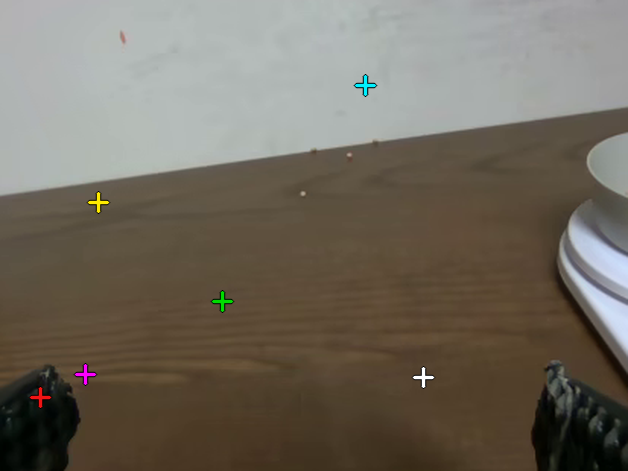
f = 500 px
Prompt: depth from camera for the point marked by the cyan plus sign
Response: 573 mm

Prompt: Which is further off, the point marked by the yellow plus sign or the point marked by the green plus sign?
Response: The point marked by the yellow plus sign

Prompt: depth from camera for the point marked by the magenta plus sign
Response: 341 mm

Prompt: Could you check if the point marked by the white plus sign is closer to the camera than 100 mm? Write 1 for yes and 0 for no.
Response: 0

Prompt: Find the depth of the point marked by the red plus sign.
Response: 87 mm

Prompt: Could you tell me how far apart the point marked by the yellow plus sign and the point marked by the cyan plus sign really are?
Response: 343 mm

